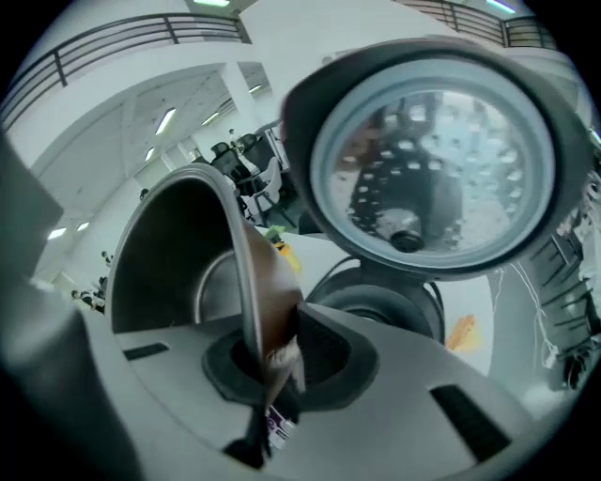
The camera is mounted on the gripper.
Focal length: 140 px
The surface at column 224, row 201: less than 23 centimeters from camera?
Yes.
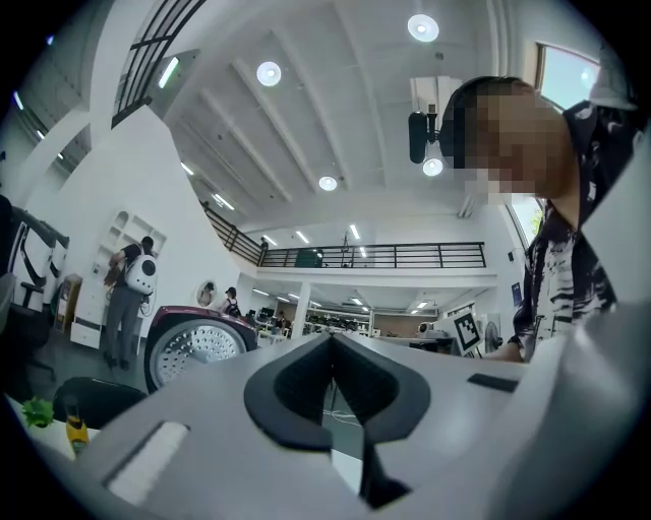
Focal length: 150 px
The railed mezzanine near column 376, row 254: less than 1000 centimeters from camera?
Yes.
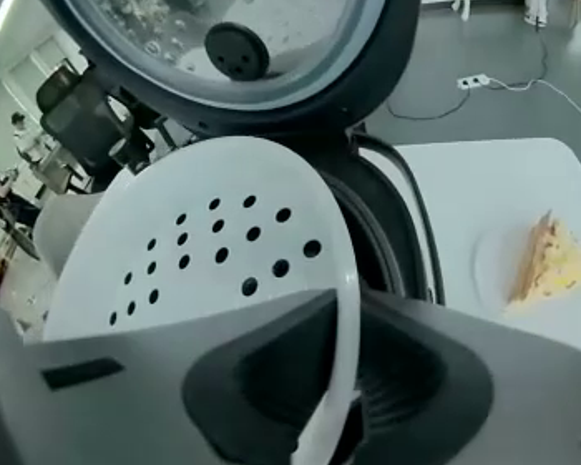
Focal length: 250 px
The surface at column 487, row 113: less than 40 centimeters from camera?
No.
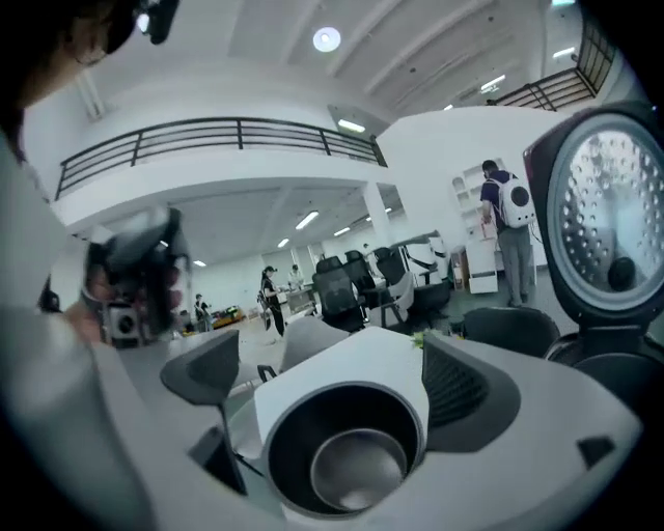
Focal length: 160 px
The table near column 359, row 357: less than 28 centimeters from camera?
No.
